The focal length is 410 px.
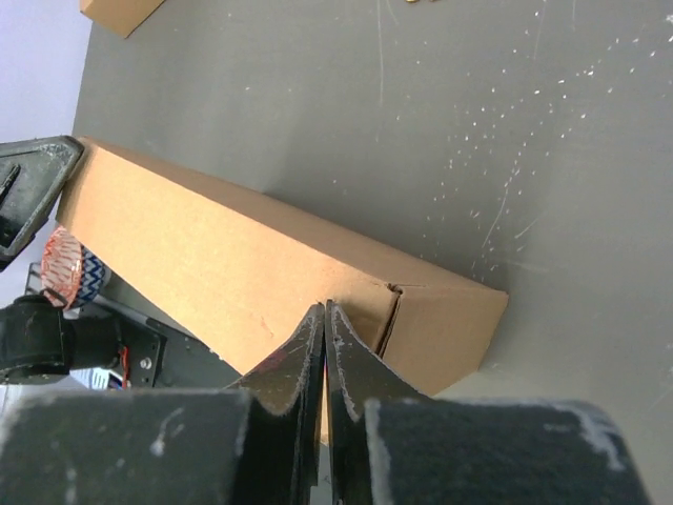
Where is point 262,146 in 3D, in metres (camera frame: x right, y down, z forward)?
(-0.078, -0.114, 0.432)

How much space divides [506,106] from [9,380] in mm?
532

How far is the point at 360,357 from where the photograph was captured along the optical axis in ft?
0.313

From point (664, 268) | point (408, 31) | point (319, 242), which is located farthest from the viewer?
point (408, 31)

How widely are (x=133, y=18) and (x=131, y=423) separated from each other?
70.2 centimetres

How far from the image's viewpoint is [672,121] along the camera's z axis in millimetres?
246

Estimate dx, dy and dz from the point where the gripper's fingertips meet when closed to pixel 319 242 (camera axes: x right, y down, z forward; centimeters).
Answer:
(-0.4, -2.6, 3.2)

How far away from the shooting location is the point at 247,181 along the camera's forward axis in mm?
439

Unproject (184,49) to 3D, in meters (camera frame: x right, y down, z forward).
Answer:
(-0.195, -0.264, 0.524)

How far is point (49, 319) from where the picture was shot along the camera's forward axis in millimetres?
447

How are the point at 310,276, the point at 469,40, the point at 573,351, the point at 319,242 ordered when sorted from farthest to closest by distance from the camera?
1. the point at 469,40
2. the point at 573,351
3. the point at 319,242
4. the point at 310,276

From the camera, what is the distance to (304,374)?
86mm

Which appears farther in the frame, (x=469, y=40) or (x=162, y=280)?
(x=469, y=40)

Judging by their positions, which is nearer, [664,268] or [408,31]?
[664,268]

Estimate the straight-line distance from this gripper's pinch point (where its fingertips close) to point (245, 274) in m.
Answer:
0.042

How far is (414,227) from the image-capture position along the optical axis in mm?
331

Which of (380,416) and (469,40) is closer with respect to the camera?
(380,416)

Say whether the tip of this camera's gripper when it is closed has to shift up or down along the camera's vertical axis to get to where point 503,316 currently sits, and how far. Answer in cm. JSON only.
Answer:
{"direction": "down", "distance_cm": 2.2}

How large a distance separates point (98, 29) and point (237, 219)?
2.252ft

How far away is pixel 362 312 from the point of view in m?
0.140

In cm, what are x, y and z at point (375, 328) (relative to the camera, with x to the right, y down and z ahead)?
(1.3, 2.4, 13.7)

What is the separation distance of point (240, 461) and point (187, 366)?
0.473 meters

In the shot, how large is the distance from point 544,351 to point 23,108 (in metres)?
0.799

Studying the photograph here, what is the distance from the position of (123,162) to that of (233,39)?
12.26 inches

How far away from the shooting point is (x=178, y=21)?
537 millimetres

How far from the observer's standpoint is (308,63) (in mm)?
407

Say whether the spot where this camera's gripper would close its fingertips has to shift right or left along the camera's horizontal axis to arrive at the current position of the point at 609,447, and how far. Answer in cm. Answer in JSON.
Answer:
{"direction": "right", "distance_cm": 2.5}
